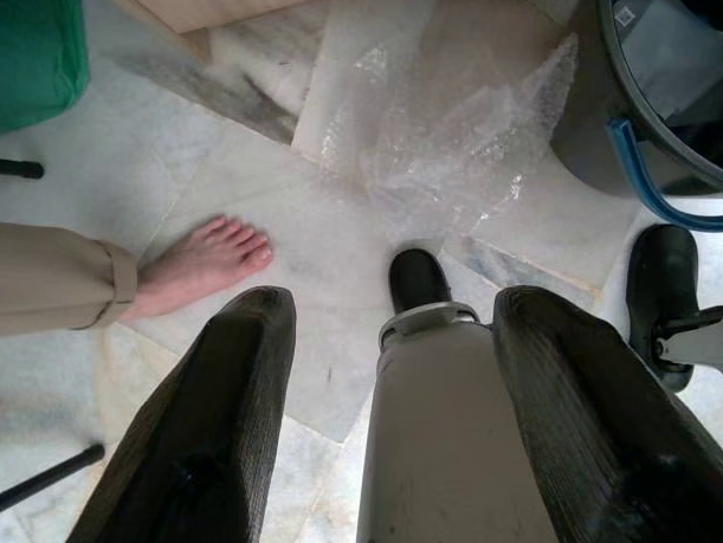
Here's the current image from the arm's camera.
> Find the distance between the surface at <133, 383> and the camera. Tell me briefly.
The depth of the surface at <133, 383> is 666 millimeters.
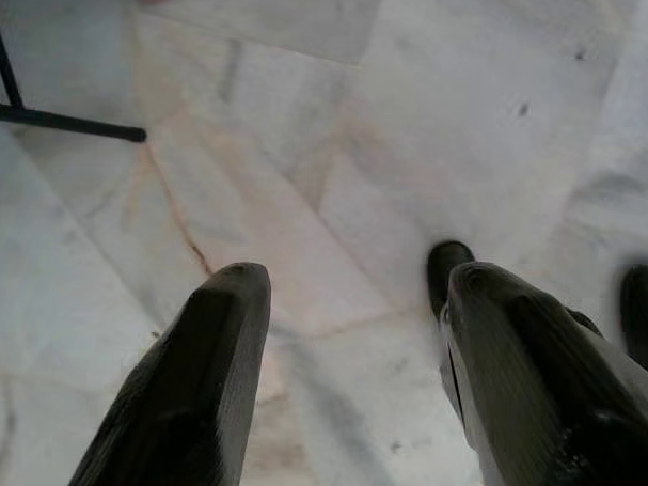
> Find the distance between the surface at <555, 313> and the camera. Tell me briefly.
The depth of the surface at <555, 313> is 70 millimeters.
